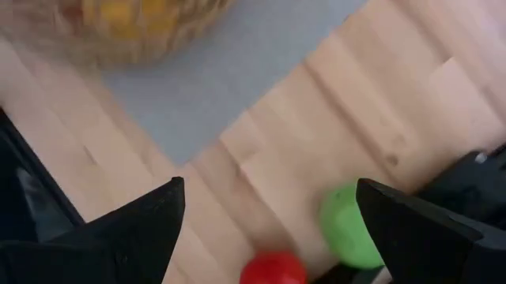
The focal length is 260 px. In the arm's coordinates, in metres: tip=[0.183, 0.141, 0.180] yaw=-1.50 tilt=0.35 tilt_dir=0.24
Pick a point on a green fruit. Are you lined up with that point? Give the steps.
Green fruit: at (347, 225)
Where the gripper would land: (271, 157)
Offset right in the image ≈ 0.070 m
Offset up in the image ≈ -0.059 m
Image right, in the arm's axes = (cos(yaw), sin(yaw)) = (cos(-1.50), sin(-1.50)) = (0.071, -0.997)
Image up, in the arm's axes = (-sin(yaw), cos(yaw)) = (0.997, 0.071)
Move = offset right × image right + offset up × image up = 0.070 × (0.071, -0.997) + (-0.059) × (0.997, 0.071) = (-0.054, -0.074) m
Goal = tip + move = (0.183, 0.141) + (-0.054, -0.074) = (0.129, 0.067) m
Length of the move = √((-0.054)² + (-0.074)²) = 0.092 m
Lined up (within 0.02 m)? 0.092 ≥ 0.02, so no
